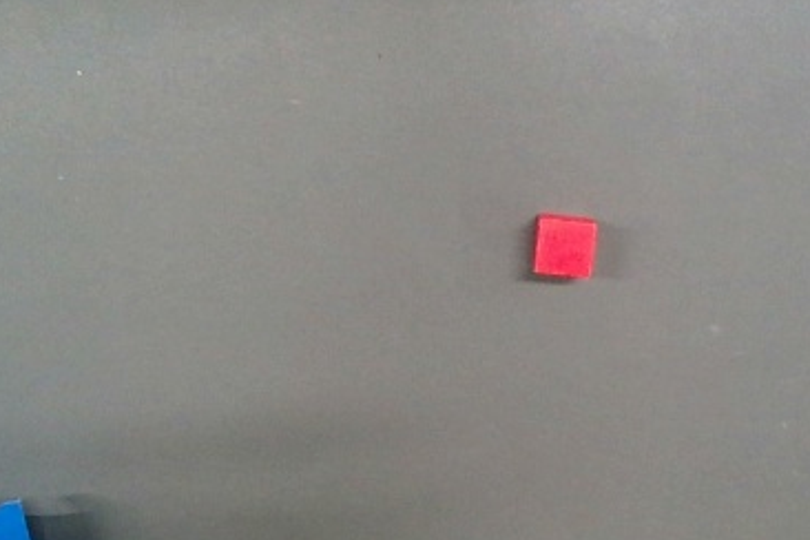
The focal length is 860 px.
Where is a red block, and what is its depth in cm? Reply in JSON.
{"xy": [563, 255], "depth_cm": 56.4}
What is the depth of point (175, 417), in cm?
60.2
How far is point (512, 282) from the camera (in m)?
0.58
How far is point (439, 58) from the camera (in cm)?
55.4
